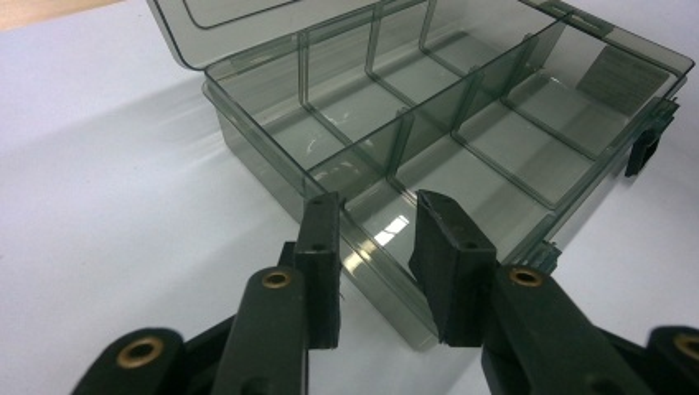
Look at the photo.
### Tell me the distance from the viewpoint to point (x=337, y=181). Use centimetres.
About 13 cm

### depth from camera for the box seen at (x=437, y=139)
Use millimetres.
About 182 mm

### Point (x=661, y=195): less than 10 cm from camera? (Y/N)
N

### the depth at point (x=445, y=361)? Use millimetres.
About 123 mm

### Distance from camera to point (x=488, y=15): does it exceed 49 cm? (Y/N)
N

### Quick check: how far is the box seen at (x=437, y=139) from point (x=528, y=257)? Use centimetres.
About 10 cm

